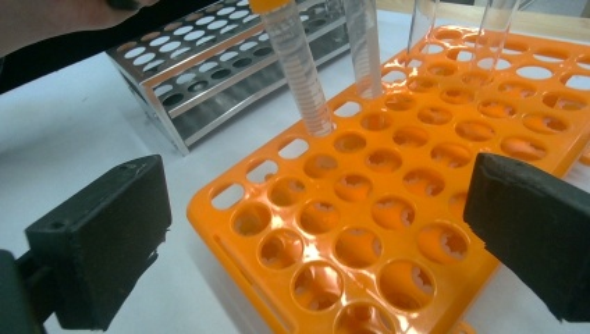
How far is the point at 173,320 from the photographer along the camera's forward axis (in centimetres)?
16.3

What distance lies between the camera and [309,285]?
117mm

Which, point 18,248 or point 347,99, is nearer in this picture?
point 347,99

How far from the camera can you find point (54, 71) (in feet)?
1.60

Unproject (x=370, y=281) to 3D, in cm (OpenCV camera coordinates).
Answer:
(2.8, 4.2, 11.0)

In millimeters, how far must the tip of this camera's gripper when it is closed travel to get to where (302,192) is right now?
38

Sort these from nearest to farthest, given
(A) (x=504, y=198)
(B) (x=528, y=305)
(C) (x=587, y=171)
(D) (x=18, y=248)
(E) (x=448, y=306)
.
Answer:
(A) (x=504, y=198) → (E) (x=448, y=306) → (B) (x=528, y=305) → (C) (x=587, y=171) → (D) (x=18, y=248)

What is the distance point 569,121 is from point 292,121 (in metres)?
0.18

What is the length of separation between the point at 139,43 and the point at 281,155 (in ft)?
0.60

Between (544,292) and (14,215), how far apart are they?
1.122 ft

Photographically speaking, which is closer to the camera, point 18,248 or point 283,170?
point 283,170

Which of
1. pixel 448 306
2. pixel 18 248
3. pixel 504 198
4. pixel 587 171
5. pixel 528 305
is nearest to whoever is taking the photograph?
pixel 504 198

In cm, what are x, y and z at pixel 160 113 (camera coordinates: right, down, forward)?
(-10.3, -4.1, 23.3)

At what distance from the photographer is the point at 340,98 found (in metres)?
0.20

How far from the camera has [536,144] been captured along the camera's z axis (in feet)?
0.46

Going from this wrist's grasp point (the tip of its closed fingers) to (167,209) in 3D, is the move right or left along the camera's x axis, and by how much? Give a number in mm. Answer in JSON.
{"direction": "left", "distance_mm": 46}

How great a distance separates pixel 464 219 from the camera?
0.09 meters

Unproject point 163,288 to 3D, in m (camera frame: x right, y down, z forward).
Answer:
(-0.077, 0.072, 0.178)

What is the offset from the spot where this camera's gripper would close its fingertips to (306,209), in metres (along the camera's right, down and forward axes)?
(-0.003, 0.013, 0.027)

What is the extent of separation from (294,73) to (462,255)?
0.350ft

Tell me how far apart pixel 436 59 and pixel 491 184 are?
15.9 centimetres

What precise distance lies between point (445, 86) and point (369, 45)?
0.06 metres

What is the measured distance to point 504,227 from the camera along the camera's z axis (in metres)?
0.07

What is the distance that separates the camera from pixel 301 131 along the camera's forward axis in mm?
179

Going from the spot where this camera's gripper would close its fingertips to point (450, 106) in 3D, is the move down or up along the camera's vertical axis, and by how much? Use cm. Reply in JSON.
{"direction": "up", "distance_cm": 4.0}

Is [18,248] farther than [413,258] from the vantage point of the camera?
Yes

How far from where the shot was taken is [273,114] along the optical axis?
0.28 meters
